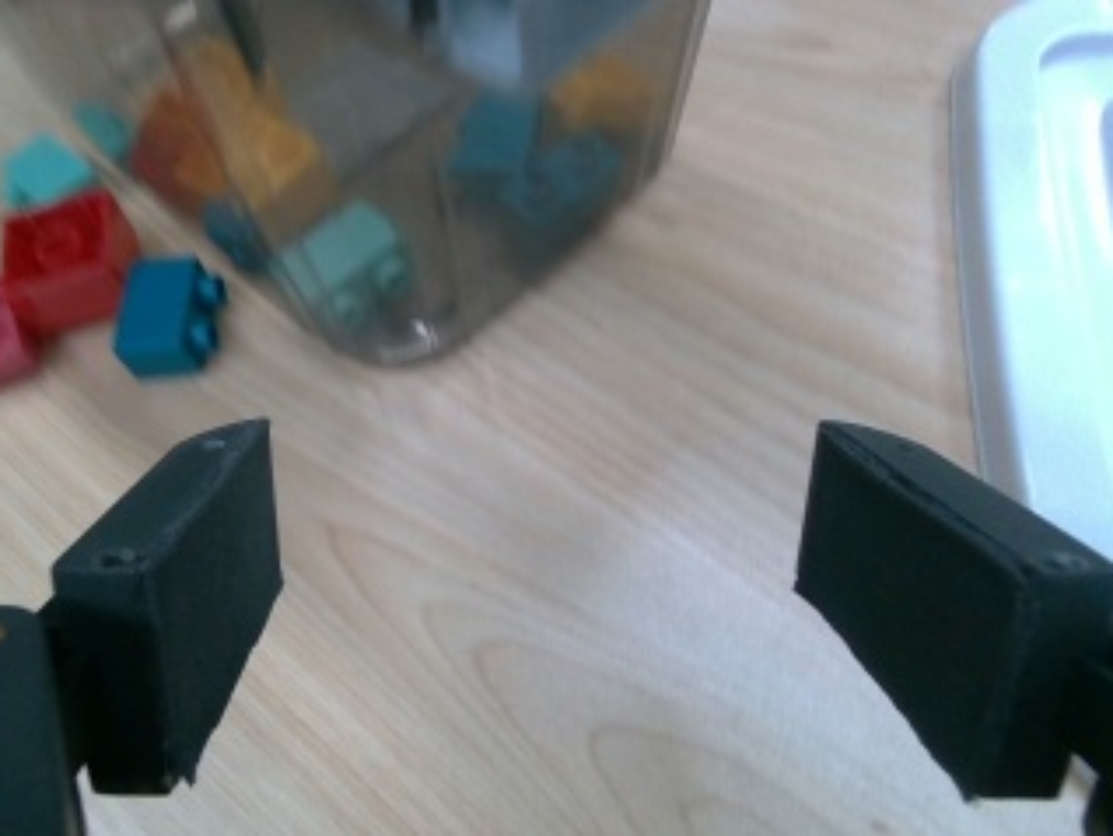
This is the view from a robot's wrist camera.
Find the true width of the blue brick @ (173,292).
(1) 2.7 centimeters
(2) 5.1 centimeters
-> 1
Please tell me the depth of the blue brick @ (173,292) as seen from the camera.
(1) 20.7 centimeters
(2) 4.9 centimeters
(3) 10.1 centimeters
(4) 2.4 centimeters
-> 1
